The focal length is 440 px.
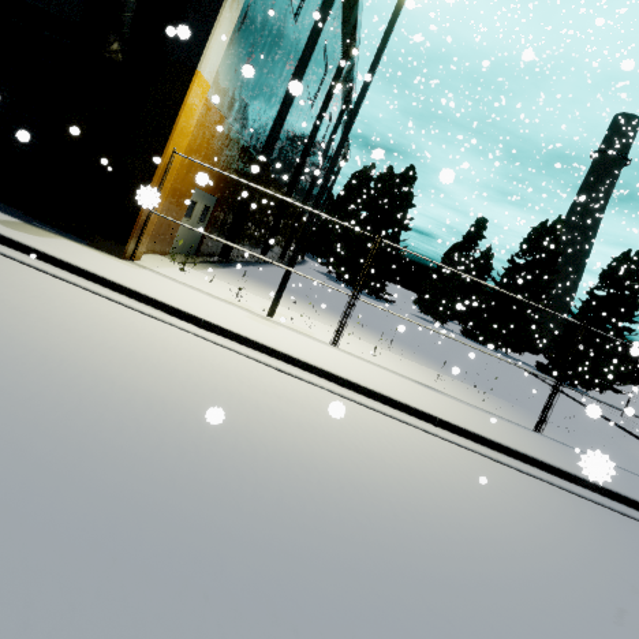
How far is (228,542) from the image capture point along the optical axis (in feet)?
11.8

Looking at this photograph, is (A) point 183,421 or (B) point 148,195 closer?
(B) point 148,195

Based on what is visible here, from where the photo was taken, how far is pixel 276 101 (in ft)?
61.9

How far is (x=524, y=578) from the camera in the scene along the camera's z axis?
4841mm

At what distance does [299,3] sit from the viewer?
16477mm

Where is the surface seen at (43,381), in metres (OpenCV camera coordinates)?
(-2.84, 0.61, 4.74)

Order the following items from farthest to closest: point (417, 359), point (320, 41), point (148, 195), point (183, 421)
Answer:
point (320, 41)
point (417, 359)
point (183, 421)
point (148, 195)

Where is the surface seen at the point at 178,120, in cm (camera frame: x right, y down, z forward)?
(-341, -486, 1038)

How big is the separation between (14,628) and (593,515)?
8383 mm

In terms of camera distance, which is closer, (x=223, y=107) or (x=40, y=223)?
(x=40, y=223)

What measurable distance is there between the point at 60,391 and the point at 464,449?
6.69m

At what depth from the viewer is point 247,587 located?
3.26 metres

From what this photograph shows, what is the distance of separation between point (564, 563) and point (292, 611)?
4.07 meters

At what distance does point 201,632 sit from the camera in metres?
2.82

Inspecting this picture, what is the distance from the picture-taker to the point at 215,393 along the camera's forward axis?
6.20m

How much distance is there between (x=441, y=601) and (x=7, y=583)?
3196mm

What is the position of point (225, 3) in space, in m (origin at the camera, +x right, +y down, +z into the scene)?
(-2.23, -7.61, 9.95)

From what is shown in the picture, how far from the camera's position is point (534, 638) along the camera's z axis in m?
3.96

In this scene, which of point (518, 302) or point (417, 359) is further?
point (518, 302)

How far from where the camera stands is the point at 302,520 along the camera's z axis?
4.24 meters

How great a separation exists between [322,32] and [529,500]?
2059 cm

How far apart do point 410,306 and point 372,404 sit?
58.0 metres

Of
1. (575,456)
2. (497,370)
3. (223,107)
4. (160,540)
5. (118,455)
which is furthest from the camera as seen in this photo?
(497,370)
